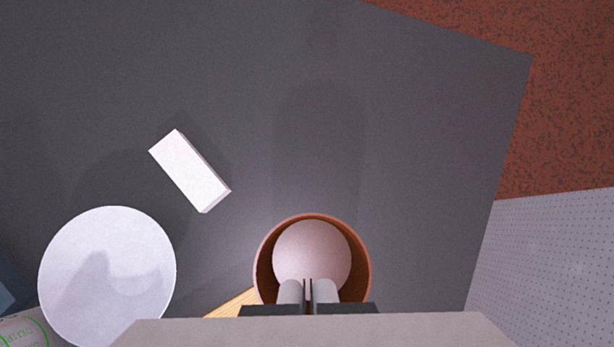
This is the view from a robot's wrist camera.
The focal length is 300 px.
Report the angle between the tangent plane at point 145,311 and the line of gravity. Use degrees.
41
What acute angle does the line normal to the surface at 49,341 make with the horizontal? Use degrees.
0
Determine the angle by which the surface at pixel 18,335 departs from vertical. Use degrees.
0
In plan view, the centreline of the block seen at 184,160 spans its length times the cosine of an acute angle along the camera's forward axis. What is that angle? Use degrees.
38
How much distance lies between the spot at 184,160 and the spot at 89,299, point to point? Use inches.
5
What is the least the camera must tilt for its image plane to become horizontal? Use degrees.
9
